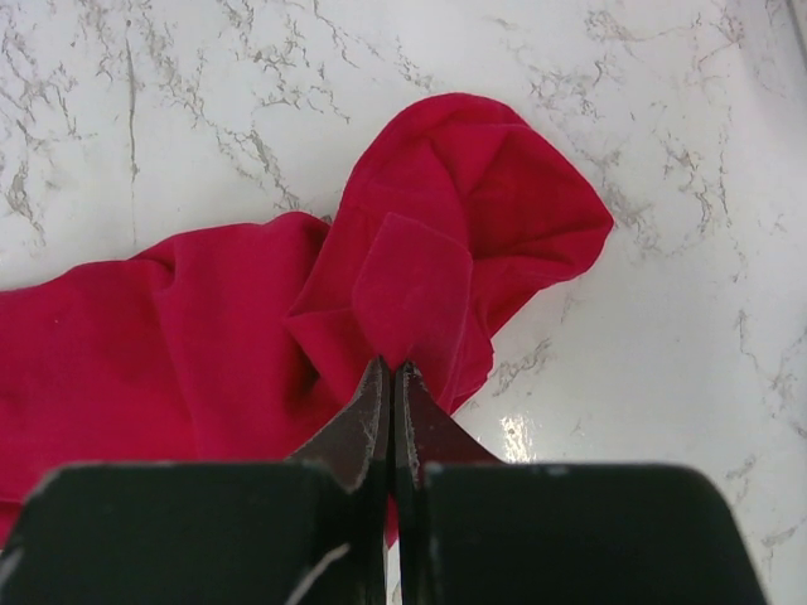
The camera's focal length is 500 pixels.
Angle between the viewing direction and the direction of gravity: 9°
